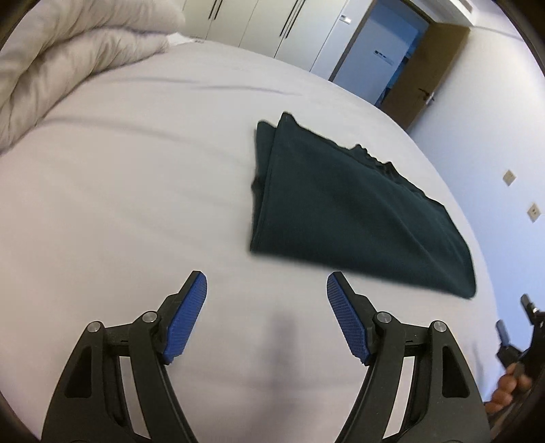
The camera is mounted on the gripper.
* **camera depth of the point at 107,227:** 133 millimeters.
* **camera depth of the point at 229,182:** 214 millimeters.
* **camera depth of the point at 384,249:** 220 millimeters.
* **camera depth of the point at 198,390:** 93 millimeters.
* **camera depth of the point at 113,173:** 166 millimeters.
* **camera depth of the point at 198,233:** 163 millimeters.
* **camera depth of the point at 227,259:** 158 millimeters.
